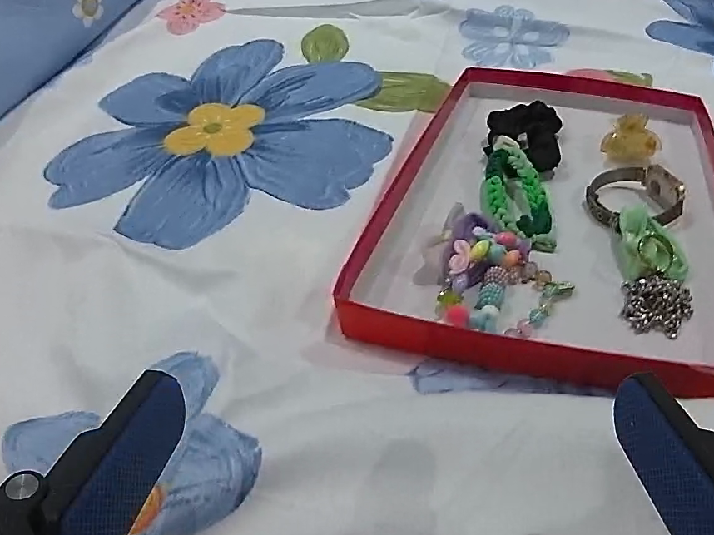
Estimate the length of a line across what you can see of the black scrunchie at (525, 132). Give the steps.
Actual size ≈ 5.0 cm
Opposite edges: (489, 134), (556, 137)
Size in the image = sqrt((556 - 489)^2 + (137 - 134)^2) = 67 px
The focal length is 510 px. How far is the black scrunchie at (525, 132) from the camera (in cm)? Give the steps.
Depth = focal length * actual size / size in the image = 510 * 5.0 / 67 = 38.1 cm
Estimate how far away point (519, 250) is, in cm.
27.5
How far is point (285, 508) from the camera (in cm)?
14.0
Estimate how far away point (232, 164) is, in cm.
36.0
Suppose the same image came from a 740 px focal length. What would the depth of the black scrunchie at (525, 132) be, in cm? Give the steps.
Depth = focal length * actual size / size in the image = 740 * 5.0 / 67 = 55.2 cm
